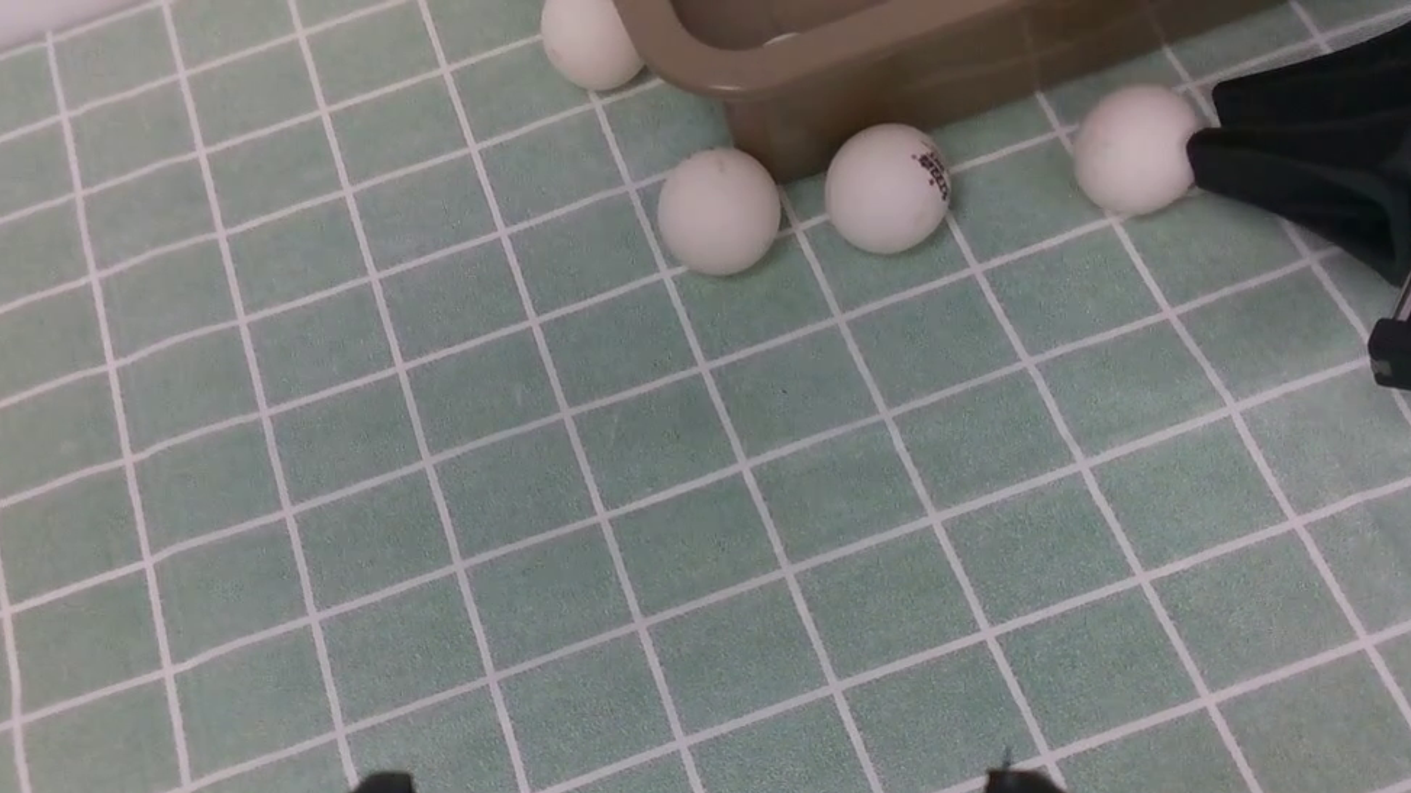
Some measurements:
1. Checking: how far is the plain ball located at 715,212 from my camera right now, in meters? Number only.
0.407
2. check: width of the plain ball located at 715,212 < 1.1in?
no
